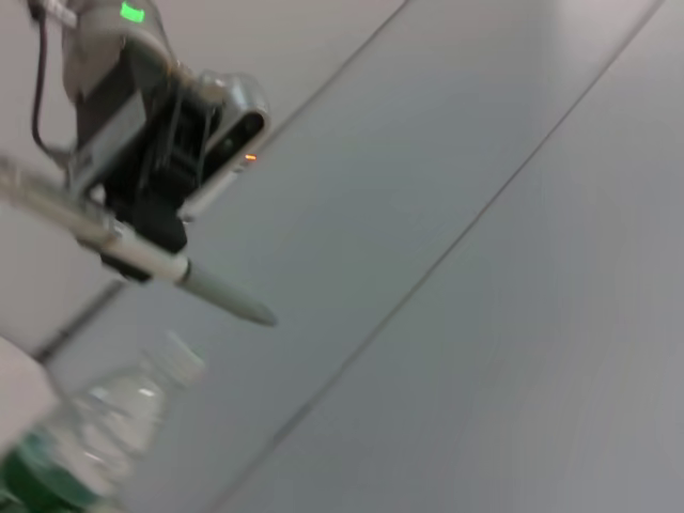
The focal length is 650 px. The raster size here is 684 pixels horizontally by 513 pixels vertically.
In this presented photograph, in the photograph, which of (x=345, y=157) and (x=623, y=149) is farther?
(x=345, y=157)

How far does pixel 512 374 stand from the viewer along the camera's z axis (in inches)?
21.84

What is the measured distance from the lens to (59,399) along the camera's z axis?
823 millimetres

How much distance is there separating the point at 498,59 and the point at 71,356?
684mm

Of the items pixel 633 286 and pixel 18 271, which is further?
pixel 18 271

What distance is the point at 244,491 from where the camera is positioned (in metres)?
0.604

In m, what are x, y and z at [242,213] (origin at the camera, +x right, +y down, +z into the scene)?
(-0.149, -0.063, 0.899)

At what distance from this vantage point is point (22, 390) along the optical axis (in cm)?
73.8

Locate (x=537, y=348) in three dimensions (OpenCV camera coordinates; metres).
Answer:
(0.161, 0.078, 0.559)

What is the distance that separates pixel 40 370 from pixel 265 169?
0.407 metres

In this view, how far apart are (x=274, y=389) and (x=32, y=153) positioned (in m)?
0.425

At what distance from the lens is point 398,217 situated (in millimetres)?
746

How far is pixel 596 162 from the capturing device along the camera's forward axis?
655 mm

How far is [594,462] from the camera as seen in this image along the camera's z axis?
18.92 inches

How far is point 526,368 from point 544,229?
0.153 m

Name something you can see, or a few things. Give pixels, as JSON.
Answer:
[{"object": "pen", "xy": [140, 258]}]

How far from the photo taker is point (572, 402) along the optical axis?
20.32 inches

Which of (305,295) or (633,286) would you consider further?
(305,295)
